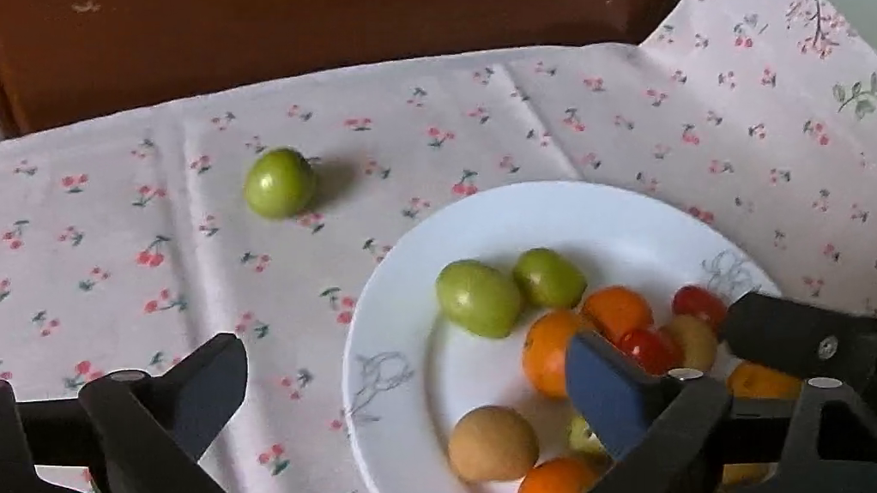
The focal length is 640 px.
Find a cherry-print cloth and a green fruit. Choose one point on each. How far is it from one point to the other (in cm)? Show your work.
Cherry-print cloth: pixel (46, 263), depth ≈ 25.9 cm
Green fruit: pixel (475, 294), depth ≈ 24.0 cm
Difference in the image plane ≈ 19.1 cm
Depth difference = 25.9 - 24.0 = 1.9 cm
Distance = sqrt(difference in the image plane^2 + depth difference^2) = sqrt(19.1^2 + 1.9^2) = 19.2 cm
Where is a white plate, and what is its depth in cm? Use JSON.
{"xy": [418, 372], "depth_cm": 23.3}
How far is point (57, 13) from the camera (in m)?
0.282
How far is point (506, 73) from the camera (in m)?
0.376
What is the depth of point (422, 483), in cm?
20.0
